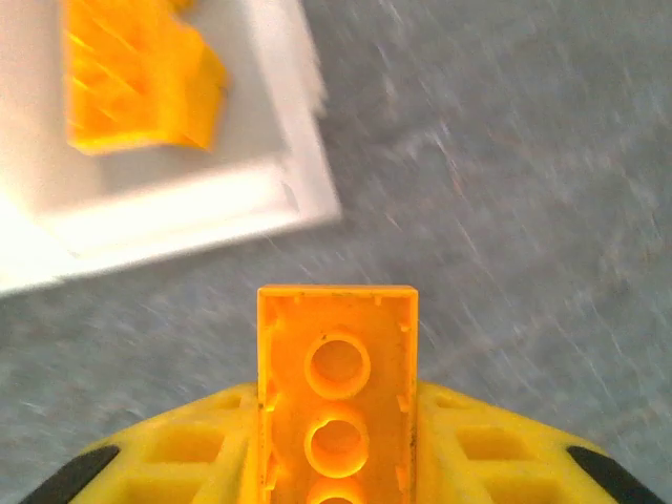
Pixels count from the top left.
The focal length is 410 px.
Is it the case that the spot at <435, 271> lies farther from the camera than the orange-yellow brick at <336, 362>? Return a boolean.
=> True
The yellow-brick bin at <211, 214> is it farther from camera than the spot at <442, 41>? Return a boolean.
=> False
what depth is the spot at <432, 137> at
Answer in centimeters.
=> 17.9 cm.
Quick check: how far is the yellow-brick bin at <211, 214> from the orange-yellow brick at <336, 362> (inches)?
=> 3.5 in.
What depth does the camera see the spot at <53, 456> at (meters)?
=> 0.189 m.
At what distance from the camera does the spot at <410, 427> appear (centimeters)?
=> 7.9 cm.
